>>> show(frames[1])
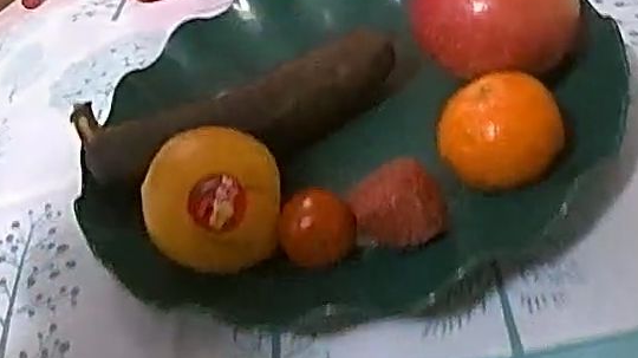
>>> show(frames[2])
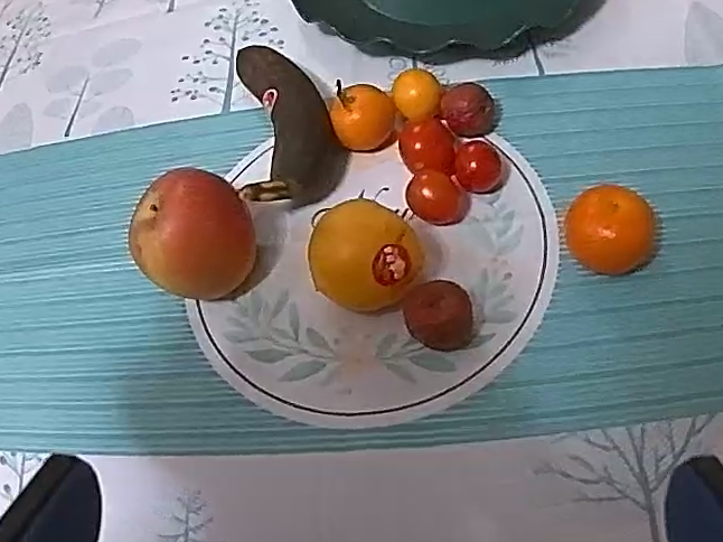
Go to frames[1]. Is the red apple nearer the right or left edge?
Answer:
Right.
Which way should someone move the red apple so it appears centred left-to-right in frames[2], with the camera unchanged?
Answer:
Right.
